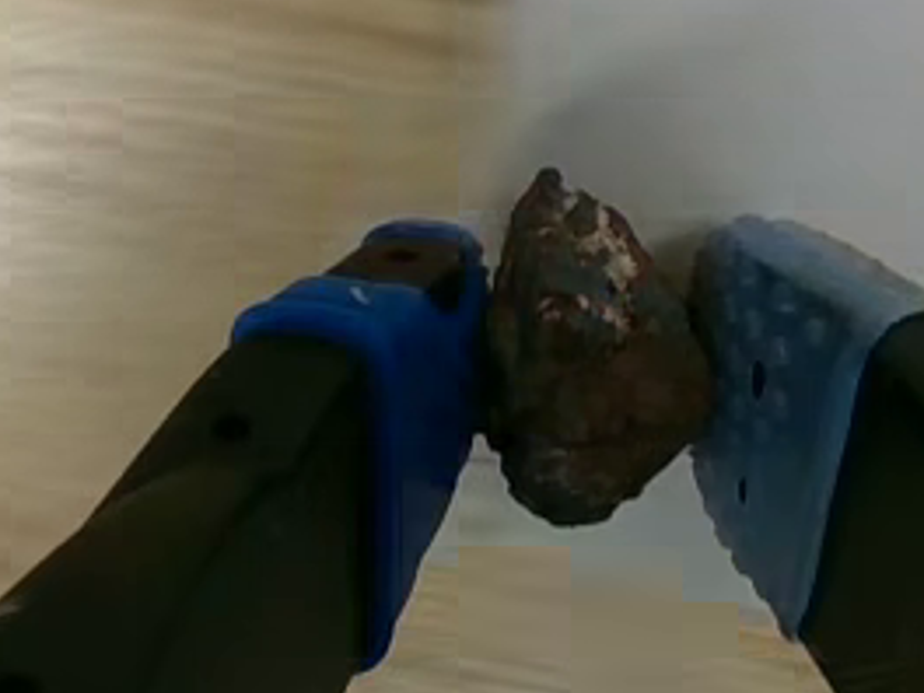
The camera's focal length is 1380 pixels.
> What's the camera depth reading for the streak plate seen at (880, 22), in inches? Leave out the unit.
4.1
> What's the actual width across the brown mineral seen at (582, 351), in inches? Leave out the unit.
0.8
